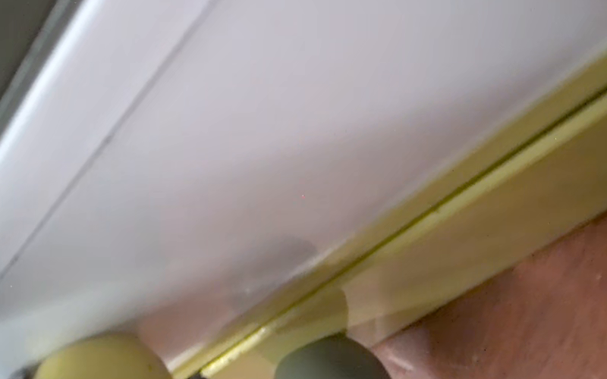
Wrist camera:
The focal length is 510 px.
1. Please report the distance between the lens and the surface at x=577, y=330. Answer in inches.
5.9 in.
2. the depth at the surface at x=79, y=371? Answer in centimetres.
8.3 cm.
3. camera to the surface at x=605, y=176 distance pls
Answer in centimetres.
12.2 cm.
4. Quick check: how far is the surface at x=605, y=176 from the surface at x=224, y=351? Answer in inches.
3.2 in.
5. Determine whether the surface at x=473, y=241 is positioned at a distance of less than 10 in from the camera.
Yep.
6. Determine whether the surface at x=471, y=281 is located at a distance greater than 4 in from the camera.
Yep.
